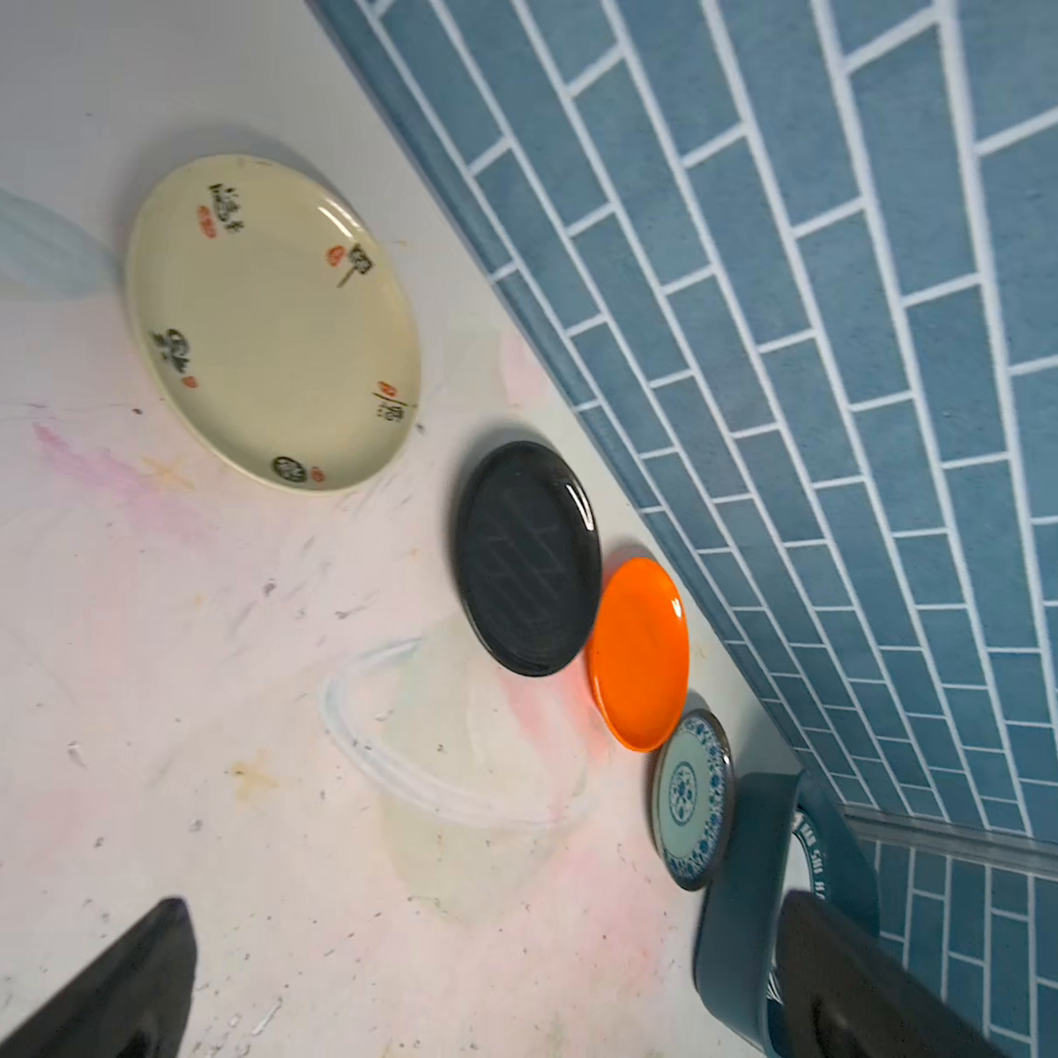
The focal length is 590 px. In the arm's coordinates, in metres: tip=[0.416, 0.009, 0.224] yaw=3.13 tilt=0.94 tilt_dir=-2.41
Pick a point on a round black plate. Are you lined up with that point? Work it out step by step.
Round black plate: at (525, 534)
Going straight down, the gripper lands at: (102, 759)
Gap right in the picture ≈ 0.242 m
Gap up in the picture ≈ 0.113 m
Picture right, in the arm's axes = (cos(yaw), sin(yaw)) = (cos(3.13), sin(3.13)) = (-1.000, 0.012)
Picture up, in the arm's axes = (-sin(yaw), cos(yaw)) = (-0.012, -1.000)
Move = gap right × picture right + gap up × picture up = 0.242 × (-1.000, 0.012) + 0.113 × (-0.012, -1.000) = (-0.243, -0.110) m
Goal = tip + move = (0.416, 0.009) + (-0.243, -0.110) = (0.173, -0.101) m
Distance to move = √((-0.243)² + (-0.110)²) = 0.267 m
Lined up (within 0.02 m)? 0.267 ≥ 0.02, so no
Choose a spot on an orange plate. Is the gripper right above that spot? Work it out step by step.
Orange plate: at (637, 648)
Going straight down, the gripper lands at: (102, 759)
Gap right in the picture ≈ 0.392 m
Gap up in the picture ≈ 0.040 m
Picture right, in the arm's axes = (cos(yaw), sin(yaw)) = (cos(3.13), sin(3.13)) = (-1.000, 0.012)
Picture up, in the arm's axes = (-sin(yaw), cos(yaw)) = (-0.012, -1.000)
Move = gap right × picture right + gap up × picture up = 0.392 × (-1.000, 0.012) + 0.040 × (-0.012, -1.000) = (-0.392, -0.035) m
Goal = tip + move = (0.416, 0.009) + (-0.392, -0.035) = (0.024, -0.026) m
Distance to move = √((-0.392)² + (-0.035)²) = 0.394 m
Lined up (within 0.02 m)? 0.394 ≥ 0.02, so no
